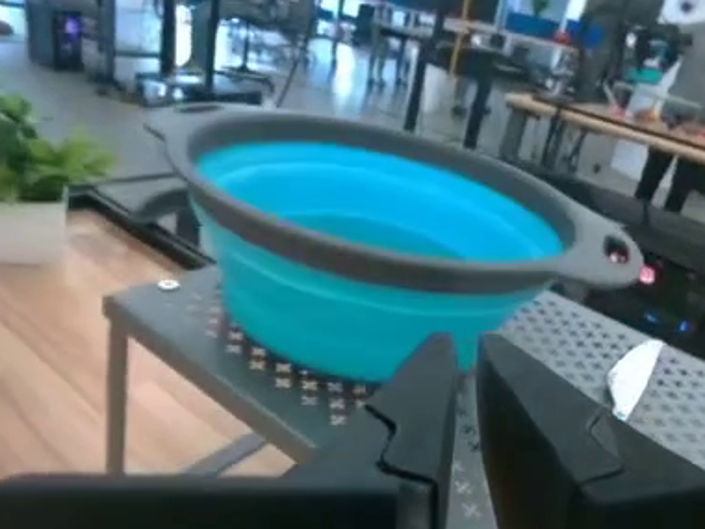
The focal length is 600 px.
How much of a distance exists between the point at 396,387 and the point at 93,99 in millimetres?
5097

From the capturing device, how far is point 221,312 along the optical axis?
0.312 m

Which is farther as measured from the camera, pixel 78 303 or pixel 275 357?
pixel 78 303

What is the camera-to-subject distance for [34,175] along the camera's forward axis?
1.856ft

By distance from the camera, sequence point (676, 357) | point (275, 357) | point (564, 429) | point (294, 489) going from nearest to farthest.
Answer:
point (294, 489), point (564, 429), point (275, 357), point (676, 357)

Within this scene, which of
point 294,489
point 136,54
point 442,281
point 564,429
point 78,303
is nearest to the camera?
point 294,489

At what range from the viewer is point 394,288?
0.701ft

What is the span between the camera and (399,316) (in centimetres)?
22.6

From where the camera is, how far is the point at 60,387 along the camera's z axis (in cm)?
47.6

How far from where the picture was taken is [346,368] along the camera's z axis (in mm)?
255

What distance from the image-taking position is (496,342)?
0.322ft

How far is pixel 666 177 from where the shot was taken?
3.309 meters

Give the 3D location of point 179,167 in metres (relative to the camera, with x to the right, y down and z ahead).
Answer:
(-0.067, -0.038, 0.245)

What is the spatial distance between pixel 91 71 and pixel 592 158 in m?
3.947

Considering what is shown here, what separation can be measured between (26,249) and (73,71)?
5.138 m

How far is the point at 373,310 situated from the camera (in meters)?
0.225

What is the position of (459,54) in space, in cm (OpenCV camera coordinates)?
(52.6, -102.5, 288.6)

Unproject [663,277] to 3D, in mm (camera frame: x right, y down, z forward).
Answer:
(1212, 52, 2224)

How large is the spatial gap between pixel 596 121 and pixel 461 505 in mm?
2668

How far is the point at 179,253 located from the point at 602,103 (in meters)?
2.895

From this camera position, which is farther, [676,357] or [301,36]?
[301,36]

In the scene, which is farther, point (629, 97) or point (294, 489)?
point (629, 97)

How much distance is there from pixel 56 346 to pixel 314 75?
480.9 centimetres
